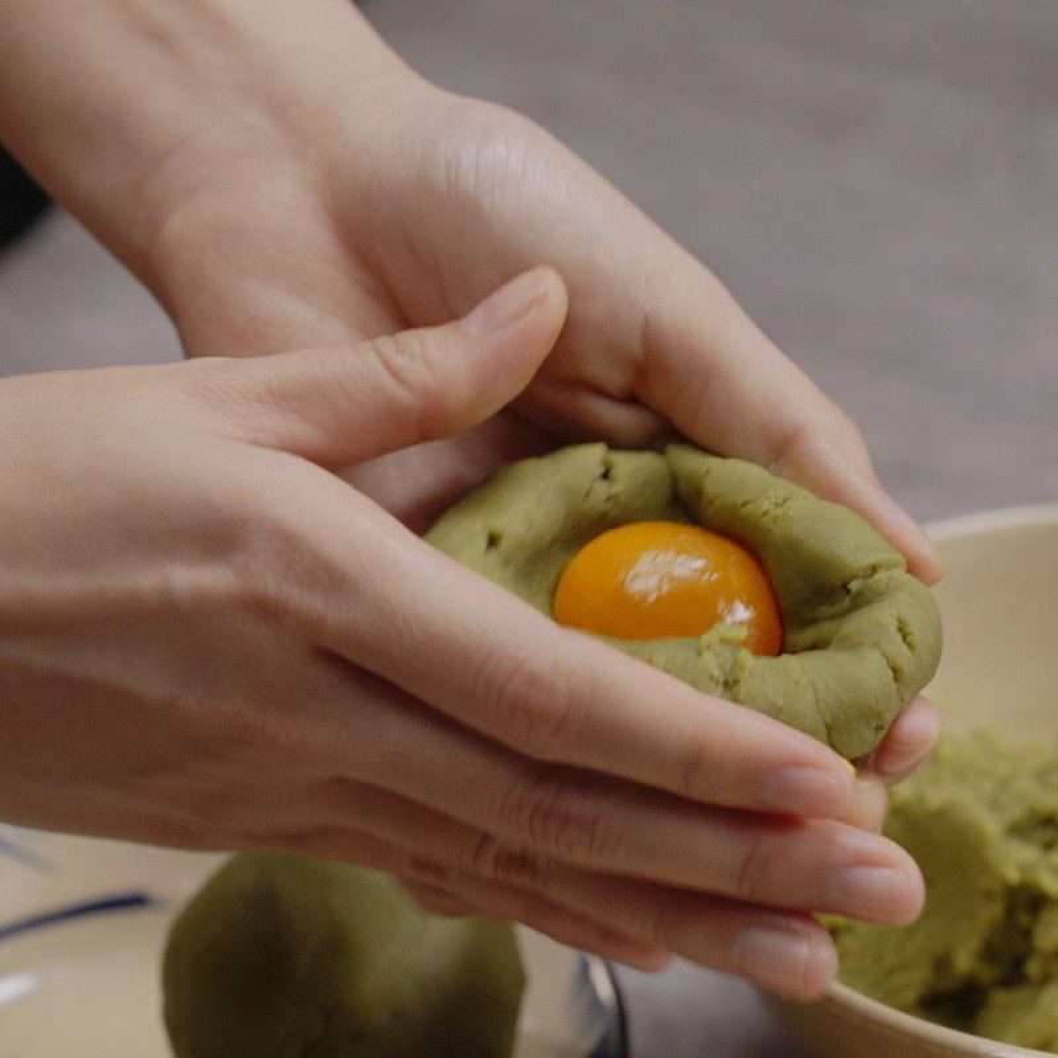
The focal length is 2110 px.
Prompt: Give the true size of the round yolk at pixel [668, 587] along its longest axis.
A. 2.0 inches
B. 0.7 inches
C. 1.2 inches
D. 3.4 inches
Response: C

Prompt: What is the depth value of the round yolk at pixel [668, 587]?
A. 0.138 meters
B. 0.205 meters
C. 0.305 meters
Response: C

